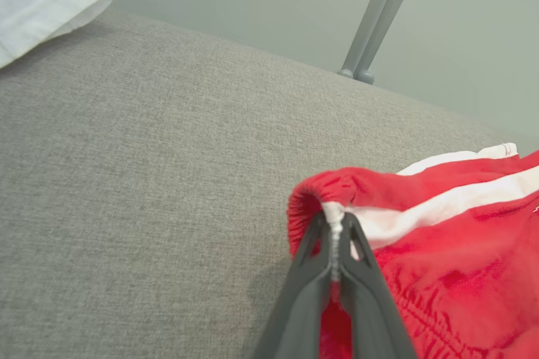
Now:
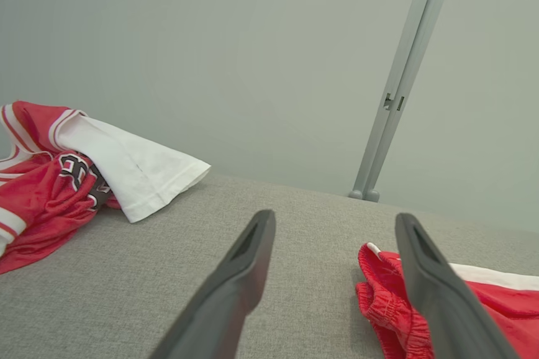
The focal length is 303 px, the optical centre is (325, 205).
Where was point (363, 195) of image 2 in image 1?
[354, 77]
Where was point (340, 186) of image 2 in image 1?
[331, 60]
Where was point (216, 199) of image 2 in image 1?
[127, 55]
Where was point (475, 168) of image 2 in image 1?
[493, 56]
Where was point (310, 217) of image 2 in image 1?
[294, 103]
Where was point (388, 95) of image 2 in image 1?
out of view
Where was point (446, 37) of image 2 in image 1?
out of view
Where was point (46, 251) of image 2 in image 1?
out of view
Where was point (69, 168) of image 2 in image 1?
out of view
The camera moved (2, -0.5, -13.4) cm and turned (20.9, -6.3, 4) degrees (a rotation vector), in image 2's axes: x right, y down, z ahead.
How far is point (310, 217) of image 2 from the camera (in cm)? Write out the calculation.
Same point in image 1: (294, 103)
Lens distortion: small
Corrected for the turn = (294, 103) rotated by (-20.9, 6.3, -4) degrees = (326, 219)
Parallax in x = 326 − 310 = 16 px
Pixels from centre = 326 − 325 = 1 px
Depth = (focal length × move right − pixels from centre × move ahead) ÷ parallax = (303 × 2 − 1 × (-13.4)) ÷ 16 = (606 − (-13.4)) ÷ 16 = 619.4 ÷ 16 = 38.7 cm
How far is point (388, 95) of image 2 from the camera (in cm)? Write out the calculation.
Same point in image 1: out of view, so can't triangulate
Depth ≈ 69.5 cm
